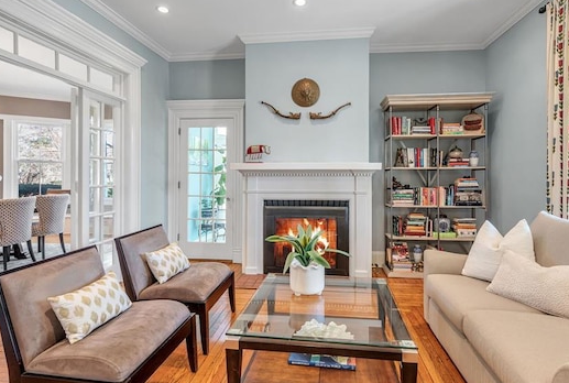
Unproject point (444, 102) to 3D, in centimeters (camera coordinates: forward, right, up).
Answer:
(357, 181, 100)

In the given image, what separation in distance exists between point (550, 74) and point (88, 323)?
360 centimetres

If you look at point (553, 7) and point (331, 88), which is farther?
point (331, 88)

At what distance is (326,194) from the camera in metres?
3.66

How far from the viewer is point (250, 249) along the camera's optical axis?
3.79 m

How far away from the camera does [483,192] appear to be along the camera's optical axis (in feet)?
12.0

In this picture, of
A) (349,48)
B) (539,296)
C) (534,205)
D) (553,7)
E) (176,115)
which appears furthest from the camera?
(176,115)

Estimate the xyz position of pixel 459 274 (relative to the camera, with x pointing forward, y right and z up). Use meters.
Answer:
(2.38, 1.32, -0.62)

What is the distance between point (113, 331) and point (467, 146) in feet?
13.5

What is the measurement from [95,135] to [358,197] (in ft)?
9.52

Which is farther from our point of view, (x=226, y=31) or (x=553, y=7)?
(x=226, y=31)

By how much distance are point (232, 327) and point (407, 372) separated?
821 mm

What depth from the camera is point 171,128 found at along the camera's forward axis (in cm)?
438

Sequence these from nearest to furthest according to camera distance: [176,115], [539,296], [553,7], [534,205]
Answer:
[539,296], [553,7], [534,205], [176,115]

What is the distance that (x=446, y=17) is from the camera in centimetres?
326

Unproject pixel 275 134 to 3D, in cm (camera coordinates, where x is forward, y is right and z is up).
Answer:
(376, -10, 67)

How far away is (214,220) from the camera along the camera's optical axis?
14.4ft

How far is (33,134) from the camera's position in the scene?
6.45 meters

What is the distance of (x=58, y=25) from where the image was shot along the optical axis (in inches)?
105

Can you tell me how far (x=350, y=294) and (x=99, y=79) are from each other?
10.7 ft

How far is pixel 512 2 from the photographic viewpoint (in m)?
2.98

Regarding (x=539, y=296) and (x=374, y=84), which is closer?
(x=539, y=296)

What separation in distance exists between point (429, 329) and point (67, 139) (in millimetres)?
7271
